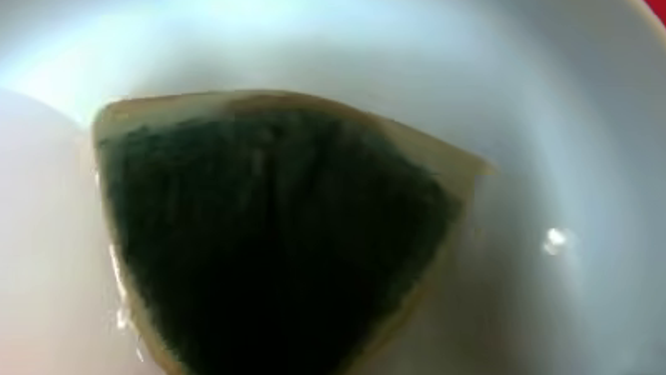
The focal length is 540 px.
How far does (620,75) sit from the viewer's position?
11.4 centimetres

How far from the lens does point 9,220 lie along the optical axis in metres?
0.087

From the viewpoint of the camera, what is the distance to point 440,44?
105mm

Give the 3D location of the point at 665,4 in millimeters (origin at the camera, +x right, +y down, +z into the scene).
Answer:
(70, -39, 127)

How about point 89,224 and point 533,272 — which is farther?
point 533,272

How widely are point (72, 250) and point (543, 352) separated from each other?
0.332ft

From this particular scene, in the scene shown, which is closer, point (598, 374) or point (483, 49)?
point (483, 49)

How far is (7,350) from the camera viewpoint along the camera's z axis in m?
0.089

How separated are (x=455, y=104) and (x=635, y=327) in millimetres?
66

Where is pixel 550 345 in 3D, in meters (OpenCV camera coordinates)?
(0.047, 0.035, 0.124)

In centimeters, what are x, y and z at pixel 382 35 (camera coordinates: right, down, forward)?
(0.9, -2.8, 10.2)

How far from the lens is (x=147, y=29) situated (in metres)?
0.088

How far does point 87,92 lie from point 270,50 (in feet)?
0.106

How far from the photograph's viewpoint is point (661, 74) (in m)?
0.117

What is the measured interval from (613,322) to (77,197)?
0.379 ft

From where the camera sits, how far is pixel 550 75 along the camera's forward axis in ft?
0.362

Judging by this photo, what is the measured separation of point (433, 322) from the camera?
0.116m

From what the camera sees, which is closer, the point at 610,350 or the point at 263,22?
the point at 263,22

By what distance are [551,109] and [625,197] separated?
0.084ft

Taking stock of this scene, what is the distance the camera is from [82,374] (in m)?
0.095

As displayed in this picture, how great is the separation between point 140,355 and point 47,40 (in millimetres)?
59
